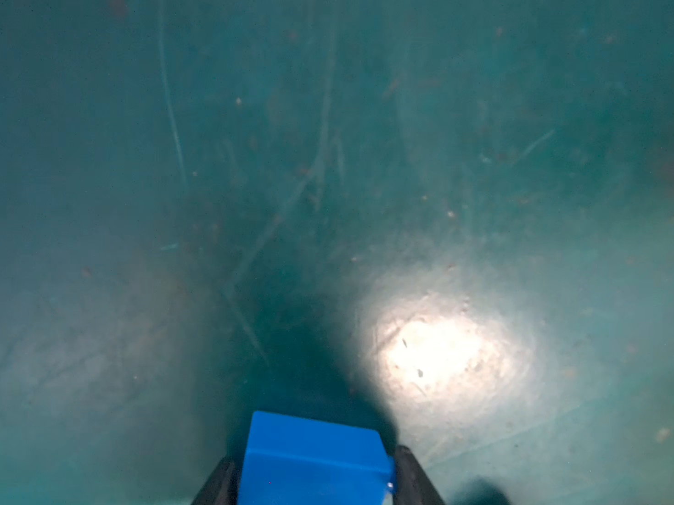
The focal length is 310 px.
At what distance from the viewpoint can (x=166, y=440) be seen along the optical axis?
0.086 meters

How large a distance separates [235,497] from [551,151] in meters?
0.117

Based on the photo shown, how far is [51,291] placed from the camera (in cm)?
7.4

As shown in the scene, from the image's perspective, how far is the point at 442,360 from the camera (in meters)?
0.090

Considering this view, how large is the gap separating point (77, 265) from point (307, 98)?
6.9 centimetres

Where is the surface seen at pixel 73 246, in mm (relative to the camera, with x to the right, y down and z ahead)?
(-67, -2, 73)

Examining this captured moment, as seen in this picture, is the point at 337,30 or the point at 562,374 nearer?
the point at 337,30

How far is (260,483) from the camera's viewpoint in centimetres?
7.4

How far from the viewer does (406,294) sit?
85mm

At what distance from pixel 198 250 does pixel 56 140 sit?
0.039 meters

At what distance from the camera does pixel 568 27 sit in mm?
76

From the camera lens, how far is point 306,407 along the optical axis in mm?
88

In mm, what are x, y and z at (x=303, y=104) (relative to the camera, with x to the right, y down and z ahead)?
(-8, -31, 73)

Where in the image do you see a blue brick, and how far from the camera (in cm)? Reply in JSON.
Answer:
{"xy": [309, 466], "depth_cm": 7.5}

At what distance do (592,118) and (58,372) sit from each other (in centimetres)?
15.1

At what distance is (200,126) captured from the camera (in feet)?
0.234

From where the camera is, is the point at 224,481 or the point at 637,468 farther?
the point at 637,468
